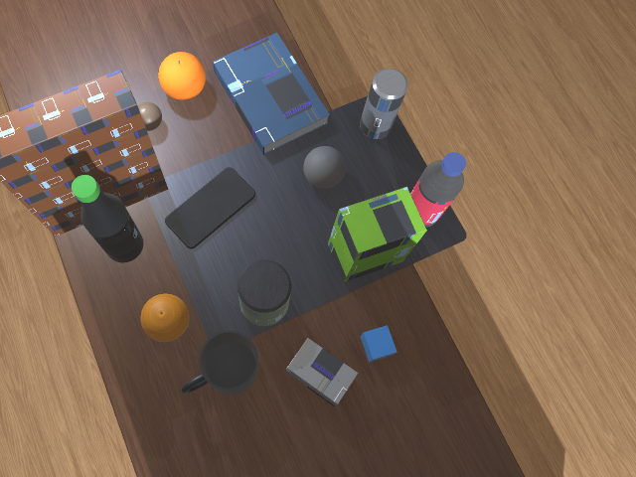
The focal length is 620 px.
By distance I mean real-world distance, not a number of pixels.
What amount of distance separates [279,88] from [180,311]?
406 millimetres

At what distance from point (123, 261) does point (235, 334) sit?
0.226 meters

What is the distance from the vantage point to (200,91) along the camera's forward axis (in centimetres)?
102.1

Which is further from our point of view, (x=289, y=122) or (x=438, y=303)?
(x=438, y=303)

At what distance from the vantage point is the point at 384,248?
33.28 inches

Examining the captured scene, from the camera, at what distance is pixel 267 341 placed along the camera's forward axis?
3.033ft

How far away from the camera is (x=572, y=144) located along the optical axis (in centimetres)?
201.4

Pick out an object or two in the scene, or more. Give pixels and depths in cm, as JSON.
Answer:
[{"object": "box", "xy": [72, 148], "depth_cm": 75.2}, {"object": "book", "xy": [270, 92], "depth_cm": 102.2}, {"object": "phone", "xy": [210, 208], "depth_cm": 97.2}]

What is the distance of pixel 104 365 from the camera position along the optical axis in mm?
892

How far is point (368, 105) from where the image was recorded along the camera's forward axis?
0.970 meters

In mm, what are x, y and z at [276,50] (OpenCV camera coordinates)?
(-70, -319, 1049)

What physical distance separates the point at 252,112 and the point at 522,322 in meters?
1.152

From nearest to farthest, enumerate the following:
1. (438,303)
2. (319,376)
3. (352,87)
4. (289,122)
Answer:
(319,376)
(289,122)
(438,303)
(352,87)

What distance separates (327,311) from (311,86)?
1.225 ft

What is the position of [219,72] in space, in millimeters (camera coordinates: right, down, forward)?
(-165, -278, 1028)

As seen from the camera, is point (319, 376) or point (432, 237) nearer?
point (319, 376)

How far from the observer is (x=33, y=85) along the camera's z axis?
1.025 metres

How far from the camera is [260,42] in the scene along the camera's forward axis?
1.051 metres
